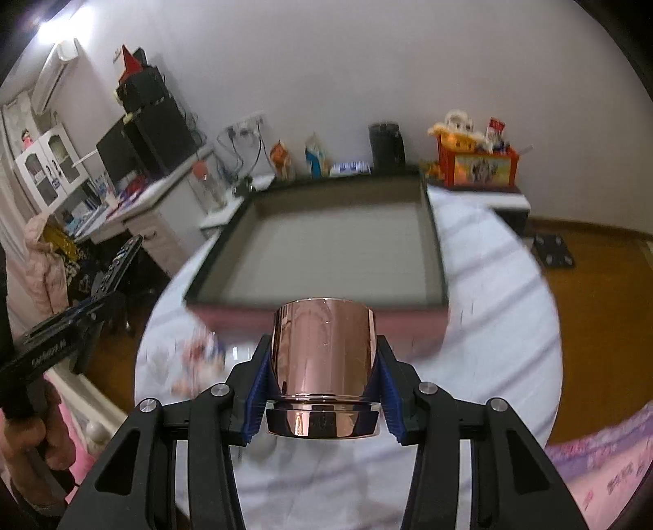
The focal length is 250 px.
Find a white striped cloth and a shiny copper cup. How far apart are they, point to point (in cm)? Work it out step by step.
White striped cloth: at (502, 341), depth ≈ 18.6 cm
Shiny copper cup: at (323, 339), depth ≈ 8.8 cm
Gap in the image plane ≈ 17.2 cm
Depth gap = 18.6 - 8.8 = 9.8 cm
Straight-line distance = √(gap in the image plane² + depth gap²) = √(17.2² + 9.8²) = 19.8 cm
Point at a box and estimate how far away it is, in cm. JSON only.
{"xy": [359, 238], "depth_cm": 32.6}
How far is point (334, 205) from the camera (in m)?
0.377
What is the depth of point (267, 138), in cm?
108.5
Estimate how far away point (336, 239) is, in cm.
33.5
